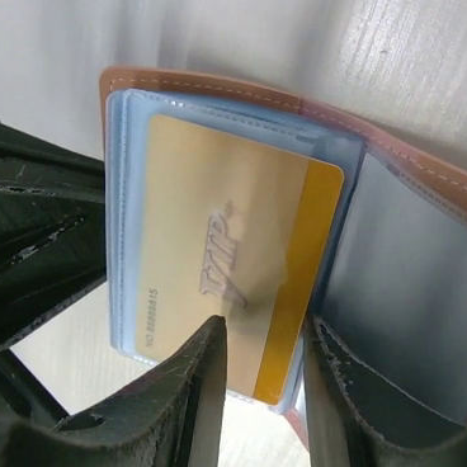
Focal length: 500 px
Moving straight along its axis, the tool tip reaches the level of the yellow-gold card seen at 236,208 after two centimetres.
